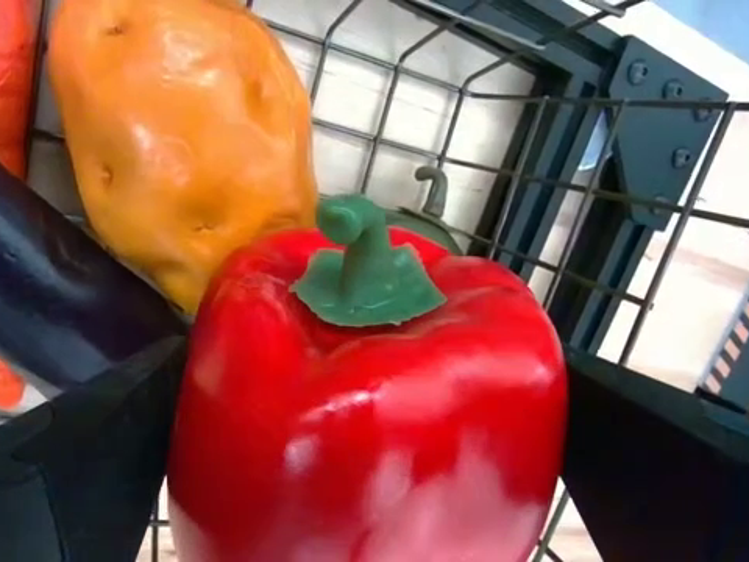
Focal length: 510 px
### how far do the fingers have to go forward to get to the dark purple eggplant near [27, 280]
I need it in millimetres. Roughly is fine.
19

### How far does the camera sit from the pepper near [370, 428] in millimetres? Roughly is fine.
70

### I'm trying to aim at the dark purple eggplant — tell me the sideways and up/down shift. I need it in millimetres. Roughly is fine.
left 82; up 12

